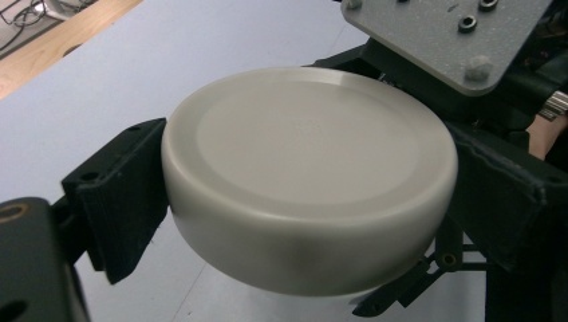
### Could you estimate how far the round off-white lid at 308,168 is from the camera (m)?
0.071 m

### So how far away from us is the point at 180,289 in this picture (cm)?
21.3 cm

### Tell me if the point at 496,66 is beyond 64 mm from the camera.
yes

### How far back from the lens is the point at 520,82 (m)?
0.095 m

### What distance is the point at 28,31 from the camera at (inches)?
55.6 in

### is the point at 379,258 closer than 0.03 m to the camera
no

